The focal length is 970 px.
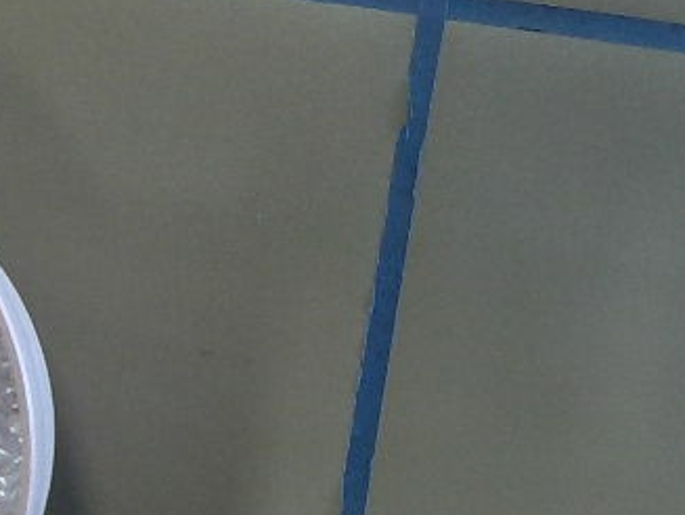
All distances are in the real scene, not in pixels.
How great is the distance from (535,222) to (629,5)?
0.085 m

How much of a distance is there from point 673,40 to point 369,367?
16.1cm

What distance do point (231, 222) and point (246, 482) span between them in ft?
0.317

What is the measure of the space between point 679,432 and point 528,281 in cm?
7.8

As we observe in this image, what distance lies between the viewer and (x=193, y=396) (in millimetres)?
357

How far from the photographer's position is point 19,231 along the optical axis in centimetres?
36.4

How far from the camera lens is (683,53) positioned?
14.04 inches

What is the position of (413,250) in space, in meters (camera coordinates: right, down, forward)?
(0.026, -0.003, 0.357)

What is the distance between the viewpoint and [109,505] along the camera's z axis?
0.356m

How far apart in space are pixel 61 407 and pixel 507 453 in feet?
0.546

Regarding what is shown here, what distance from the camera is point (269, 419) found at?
356mm

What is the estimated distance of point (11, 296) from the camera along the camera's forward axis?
283 mm

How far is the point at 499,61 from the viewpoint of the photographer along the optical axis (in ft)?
1.180

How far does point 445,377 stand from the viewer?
0.354 meters

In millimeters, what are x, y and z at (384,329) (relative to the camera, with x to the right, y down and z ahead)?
(15, 27, 356)

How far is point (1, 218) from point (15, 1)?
81 mm

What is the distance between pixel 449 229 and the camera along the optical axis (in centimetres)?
35.7

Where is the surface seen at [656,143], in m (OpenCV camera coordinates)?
(0.114, -0.041, 0.355)
